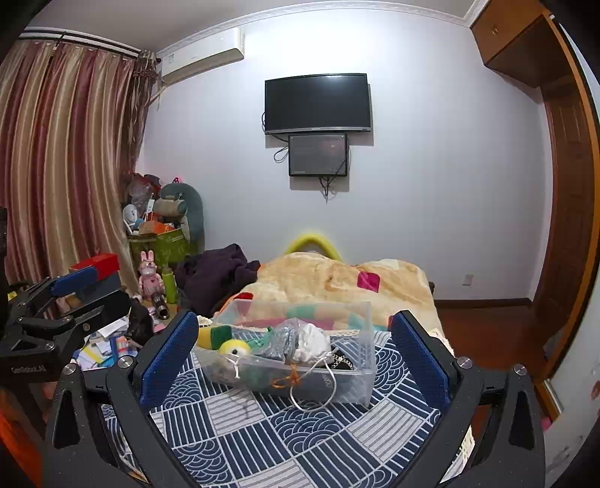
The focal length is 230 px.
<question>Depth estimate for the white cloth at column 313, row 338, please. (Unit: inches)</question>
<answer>The white cloth at column 313, row 338 appears at a camera distance of 11.5 inches.</answer>
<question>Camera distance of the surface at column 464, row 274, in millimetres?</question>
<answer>Seen from the camera, the surface at column 464, row 274 lies at a depth of 1451 millimetres.</answer>
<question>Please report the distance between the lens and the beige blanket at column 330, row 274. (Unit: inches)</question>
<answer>Measured from the camera, the beige blanket at column 330, row 274 is 33.7 inches away.</answer>
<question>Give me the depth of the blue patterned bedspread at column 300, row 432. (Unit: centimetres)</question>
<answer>The camera is separated from the blue patterned bedspread at column 300, row 432 by 22.2 centimetres.</answer>
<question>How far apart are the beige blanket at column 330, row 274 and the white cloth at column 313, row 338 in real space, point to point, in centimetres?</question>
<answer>The Euclidean distance from the beige blanket at column 330, row 274 to the white cloth at column 313, row 338 measures 57.4 centimetres.</answer>
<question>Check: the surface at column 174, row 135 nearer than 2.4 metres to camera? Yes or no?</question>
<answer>yes</answer>
